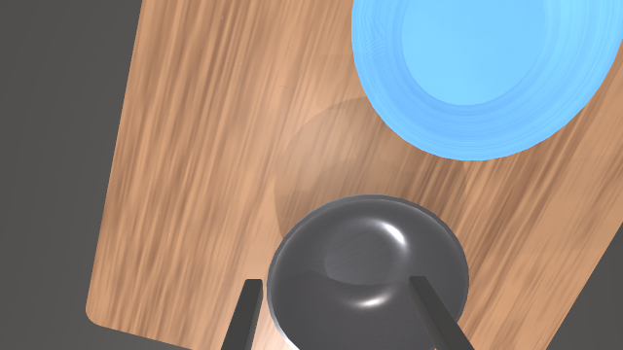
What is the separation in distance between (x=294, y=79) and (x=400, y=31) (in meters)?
0.08

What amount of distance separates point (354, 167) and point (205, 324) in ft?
0.64

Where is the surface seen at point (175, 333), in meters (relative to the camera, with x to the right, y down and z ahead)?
(-0.125, 0.146, 0.274)

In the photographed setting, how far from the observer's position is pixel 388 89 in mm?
212

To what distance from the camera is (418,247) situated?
24.4 cm

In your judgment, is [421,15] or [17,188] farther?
[17,188]

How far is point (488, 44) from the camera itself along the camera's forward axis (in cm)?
21.6

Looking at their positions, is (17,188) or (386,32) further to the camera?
(17,188)

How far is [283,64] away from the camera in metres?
0.22

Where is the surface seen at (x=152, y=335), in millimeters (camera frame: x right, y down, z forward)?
(-147, 148, 274)

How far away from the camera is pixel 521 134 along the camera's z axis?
217mm

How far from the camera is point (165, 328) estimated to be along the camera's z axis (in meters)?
0.27

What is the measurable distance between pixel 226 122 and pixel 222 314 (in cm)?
17.3

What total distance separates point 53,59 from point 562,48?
369 mm

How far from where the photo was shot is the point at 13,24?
8.41 inches

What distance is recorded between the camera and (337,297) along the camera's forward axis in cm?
26.2
